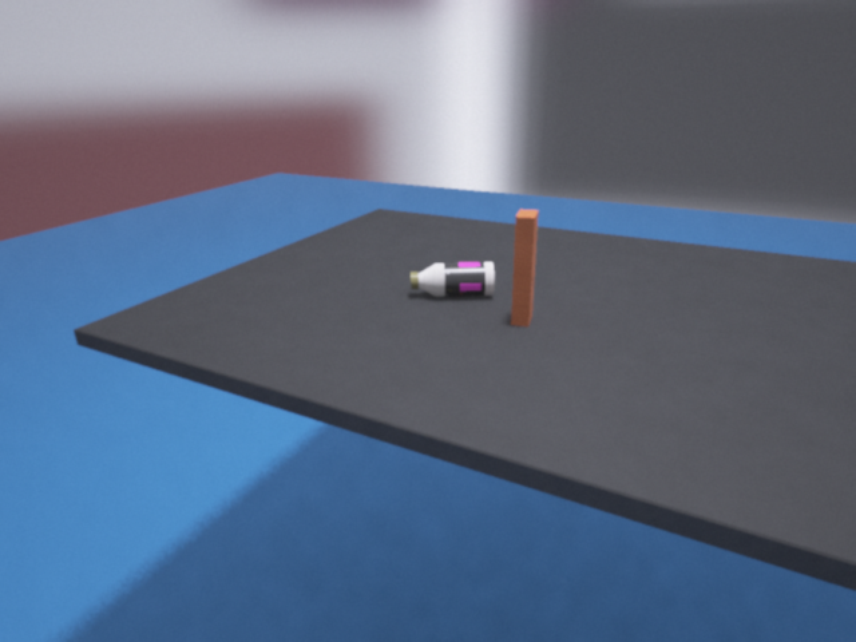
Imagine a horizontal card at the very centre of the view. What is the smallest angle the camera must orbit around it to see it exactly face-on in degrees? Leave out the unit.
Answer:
66
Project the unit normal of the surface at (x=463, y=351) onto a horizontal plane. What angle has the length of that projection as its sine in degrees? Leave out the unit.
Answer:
0
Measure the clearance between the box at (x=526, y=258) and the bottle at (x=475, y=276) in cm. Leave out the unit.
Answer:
7.0
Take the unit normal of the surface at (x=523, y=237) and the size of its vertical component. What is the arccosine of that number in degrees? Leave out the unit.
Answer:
90
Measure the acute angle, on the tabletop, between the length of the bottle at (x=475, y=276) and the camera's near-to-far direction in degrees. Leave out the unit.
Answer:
89
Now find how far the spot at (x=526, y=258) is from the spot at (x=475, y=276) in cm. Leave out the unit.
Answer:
14.8
